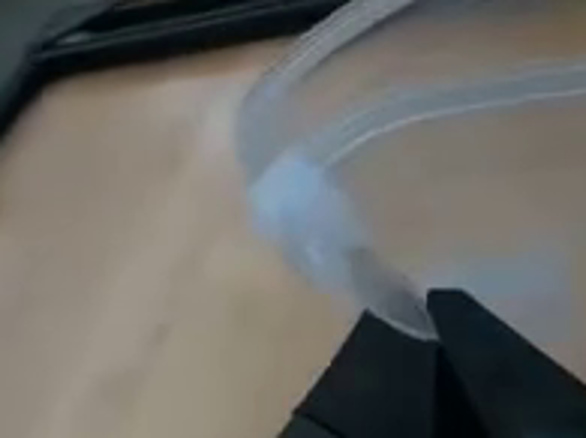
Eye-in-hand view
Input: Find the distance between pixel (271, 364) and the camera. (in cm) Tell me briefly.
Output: Looks like 41.2 centimetres.
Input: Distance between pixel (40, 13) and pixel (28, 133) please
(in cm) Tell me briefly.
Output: Roughly 257.4 centimetres.
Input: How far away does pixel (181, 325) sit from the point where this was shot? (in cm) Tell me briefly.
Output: Its depth is about 45.3 centimetres.
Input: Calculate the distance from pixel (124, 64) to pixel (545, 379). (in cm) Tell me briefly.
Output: approx 64.7 centimetres
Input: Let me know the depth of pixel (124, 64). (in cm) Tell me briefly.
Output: The depth is 70.0 centimetres.
